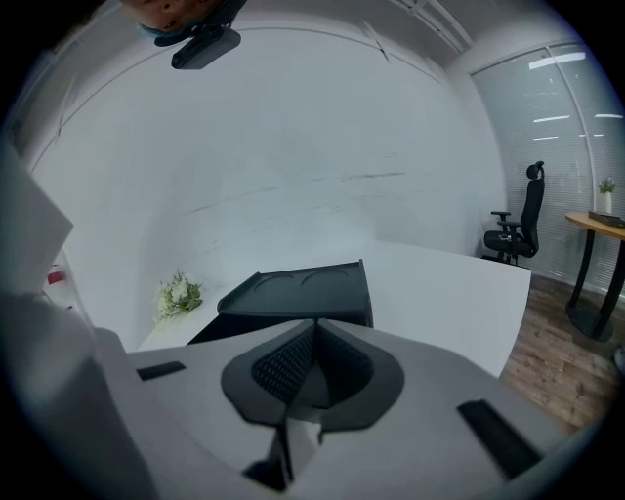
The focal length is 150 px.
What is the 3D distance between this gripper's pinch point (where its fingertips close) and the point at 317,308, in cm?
6.0

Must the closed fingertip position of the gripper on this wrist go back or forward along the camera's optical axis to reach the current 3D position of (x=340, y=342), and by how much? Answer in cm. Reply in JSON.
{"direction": "back", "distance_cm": 3.0}

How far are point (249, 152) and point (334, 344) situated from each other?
584 mm

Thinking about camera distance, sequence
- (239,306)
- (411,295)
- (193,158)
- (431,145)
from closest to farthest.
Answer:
1. (239,306)
2. (411,295)
3. (193,158)
4. (431,145)

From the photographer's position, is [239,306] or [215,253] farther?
[215,253]

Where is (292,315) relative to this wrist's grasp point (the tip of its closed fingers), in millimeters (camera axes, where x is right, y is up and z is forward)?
(-18, -25, 53)

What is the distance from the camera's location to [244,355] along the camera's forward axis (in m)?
0.055

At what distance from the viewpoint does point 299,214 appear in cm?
53.2

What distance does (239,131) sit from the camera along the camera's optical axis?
41.4cm

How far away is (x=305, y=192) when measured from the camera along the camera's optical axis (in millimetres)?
525

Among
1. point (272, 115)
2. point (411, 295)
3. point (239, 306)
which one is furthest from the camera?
point (272, 115)

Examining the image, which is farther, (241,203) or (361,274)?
(241,203)

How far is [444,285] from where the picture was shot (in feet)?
0.789

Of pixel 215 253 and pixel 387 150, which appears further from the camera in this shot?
pixel 387 150

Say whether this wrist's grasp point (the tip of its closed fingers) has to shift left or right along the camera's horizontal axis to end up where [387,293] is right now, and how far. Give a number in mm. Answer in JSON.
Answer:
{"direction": "right", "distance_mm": 155}

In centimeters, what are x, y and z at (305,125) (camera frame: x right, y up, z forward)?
(-3.7, 48.0, 47.9)

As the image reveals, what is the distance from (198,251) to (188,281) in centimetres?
12.1

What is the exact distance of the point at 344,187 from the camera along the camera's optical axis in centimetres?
56.9

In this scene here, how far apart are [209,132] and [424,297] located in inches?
30.93

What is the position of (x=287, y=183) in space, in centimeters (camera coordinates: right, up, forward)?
(-9.7, 23.3, 49.9)

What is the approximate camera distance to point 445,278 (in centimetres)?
25.7

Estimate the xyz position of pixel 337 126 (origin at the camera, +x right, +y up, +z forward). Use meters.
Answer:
(0.096, 0.515, 0.517)

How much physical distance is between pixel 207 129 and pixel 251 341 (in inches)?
26.25

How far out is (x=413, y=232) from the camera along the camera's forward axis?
0.738 meters

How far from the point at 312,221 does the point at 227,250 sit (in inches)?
12.95

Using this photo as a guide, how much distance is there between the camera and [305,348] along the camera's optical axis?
85 mm

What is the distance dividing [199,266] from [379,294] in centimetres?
56.7
